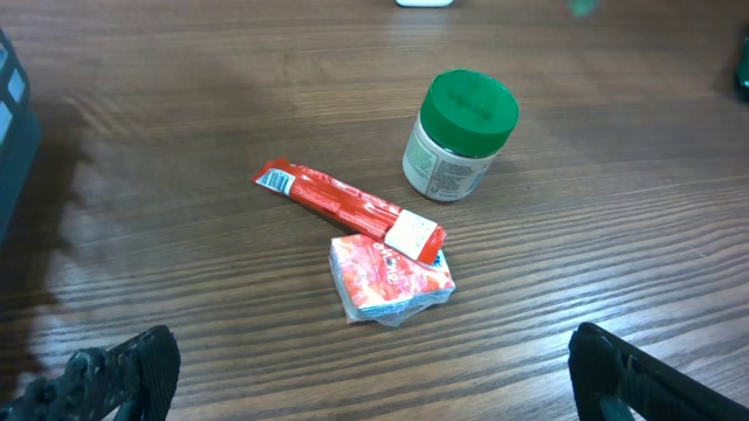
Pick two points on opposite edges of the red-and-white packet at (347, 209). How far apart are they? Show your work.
Physical size: about 2.5 cm
Edges: (342, 222), (358, 189)
Size in pixels = sqrt((358 - 342)^2 + (222 - 189)^2) = 37 px
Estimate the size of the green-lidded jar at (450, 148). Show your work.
Physical size: about 10.1 cm
Edges: (427, 196), (487, 75)
Size in pixels = sqrt((487 - 427)^2 + (196 - 75)^2) = 135 px
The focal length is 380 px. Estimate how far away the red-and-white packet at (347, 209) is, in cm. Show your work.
Distance from the camera = focal length * physical size / size in pixels = 380 * 2.5 / 37 = 25.7 cm
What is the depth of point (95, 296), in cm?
23.0
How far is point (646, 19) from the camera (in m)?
0.58
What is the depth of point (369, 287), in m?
0.24
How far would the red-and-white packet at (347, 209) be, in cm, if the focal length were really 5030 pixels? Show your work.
Distance from the camera = focal length * physical size / size in pixels = 5030 * 2.5 / 37 = 339.9 cm
